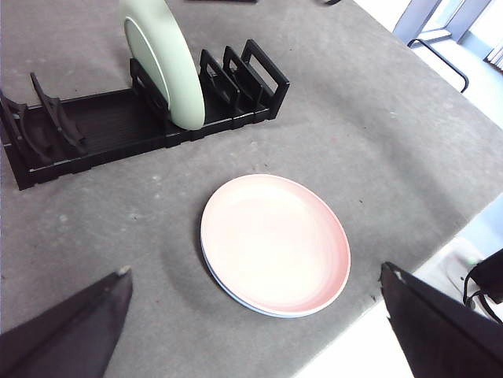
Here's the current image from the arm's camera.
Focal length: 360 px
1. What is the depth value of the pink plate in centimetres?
49 cm
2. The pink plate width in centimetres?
21 cm
